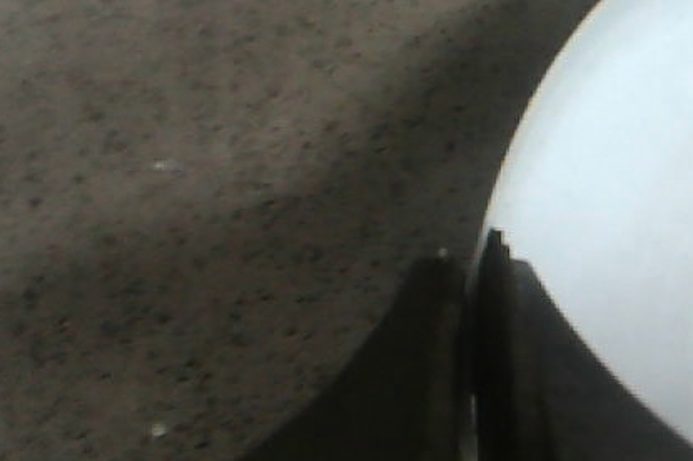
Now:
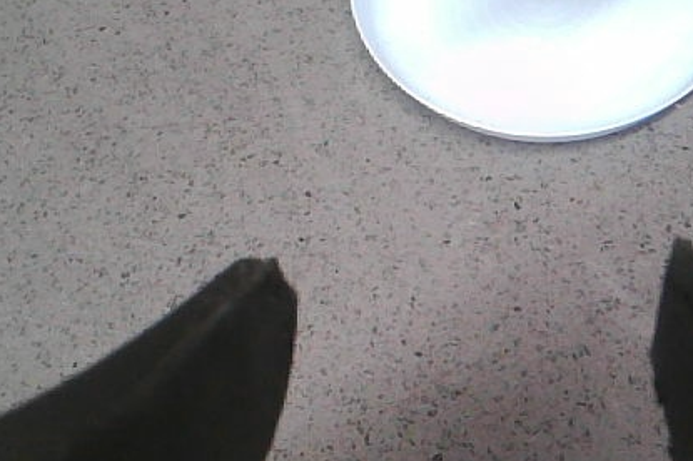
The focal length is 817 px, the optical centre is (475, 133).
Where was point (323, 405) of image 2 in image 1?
out of view
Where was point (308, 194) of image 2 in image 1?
out of view
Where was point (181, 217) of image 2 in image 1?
out of view
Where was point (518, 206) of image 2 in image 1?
out of view
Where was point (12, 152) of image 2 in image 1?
out of view
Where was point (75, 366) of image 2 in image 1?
out of view
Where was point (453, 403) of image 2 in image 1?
out of view
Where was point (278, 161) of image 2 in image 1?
out of view
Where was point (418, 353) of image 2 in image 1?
out of view
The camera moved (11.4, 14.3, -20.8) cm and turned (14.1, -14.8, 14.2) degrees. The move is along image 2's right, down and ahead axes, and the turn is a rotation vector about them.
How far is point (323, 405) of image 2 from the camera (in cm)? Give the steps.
Match in image 1: out of view, so can't triangulate
Depth ≈ 30.4 cm
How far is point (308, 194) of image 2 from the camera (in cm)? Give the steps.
Match in image 1: out of view, so can't triangulate
Depth ≈ 34.9 cm
